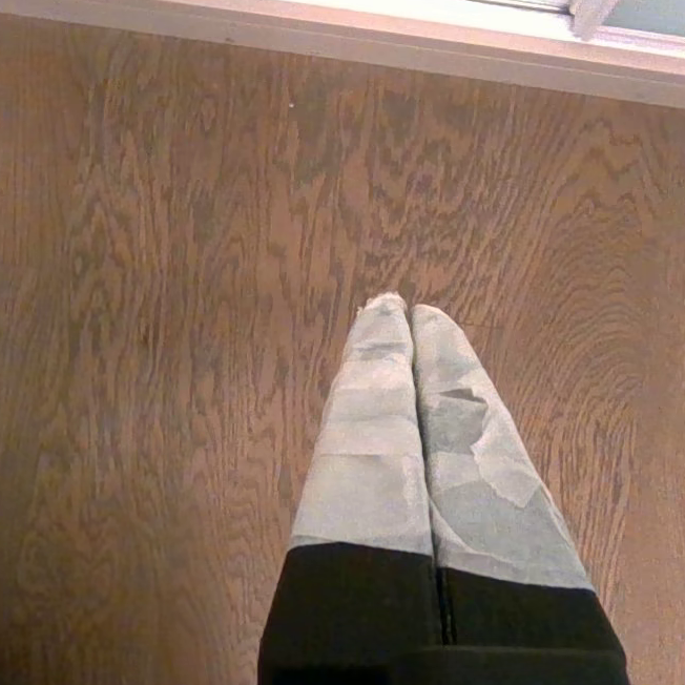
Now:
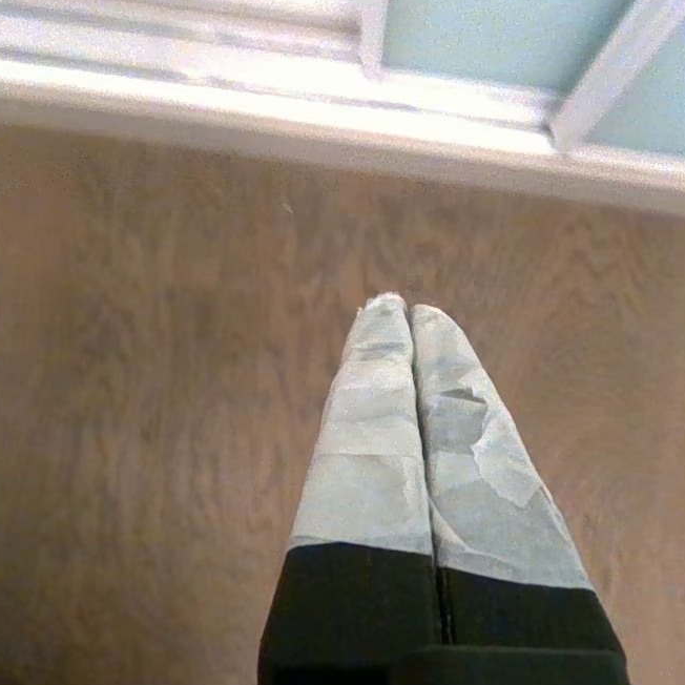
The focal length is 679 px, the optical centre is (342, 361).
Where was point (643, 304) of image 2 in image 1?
[662, 204]
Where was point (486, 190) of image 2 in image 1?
[500, 83]
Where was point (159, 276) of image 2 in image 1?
[155, 176]
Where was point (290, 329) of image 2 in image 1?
[293, 231]
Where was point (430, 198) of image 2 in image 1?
[439, 91]
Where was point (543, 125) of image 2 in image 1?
[563, 8]
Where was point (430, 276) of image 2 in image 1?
[438, 175]
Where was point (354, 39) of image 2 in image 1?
out of view
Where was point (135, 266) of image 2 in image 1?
[129, 165]
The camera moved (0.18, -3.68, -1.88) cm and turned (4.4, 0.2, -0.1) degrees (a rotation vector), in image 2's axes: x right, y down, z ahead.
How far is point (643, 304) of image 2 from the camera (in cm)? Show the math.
Same point in image 1: (662, 204)
Lens distortion: small
Corrected for the turn = (662, 204) rotated by (-4.4, -0.2, 0.1) degrees = (655, 259)
Shift in y = 259 - 304 = -45 px
Pixels from centre = 259 - 361 = -102 px
Depth = (focal length * move down - pixels from centre * move ahead) / shift = (679 * (-3.68) - (-102) * (-1.88)) / (-45) = (-2498.72 - 191.76) / (-45) = -2690.48 / (-45) = 59.8 cm
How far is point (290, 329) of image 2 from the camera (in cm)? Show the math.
Same point in image 1: (293, 231)
Lens distortion: small
Corrected for the turn = (293, 231) rotated by (-4.4, -0.2, 0.1) degrees = (291, 284)
Shift in y = 284 - 329 = -45 px
Pixels from centre = 284 - 361 = -77 px
Depth = (focal length * move down - pixels from centre * move ahead) / shift = (679 * (-3.68) - (-77) * (-1.88)) / (-45) = (-2498.72 - 144.76) / (-45) = -2643.48 / (-45) = 58.7 cm
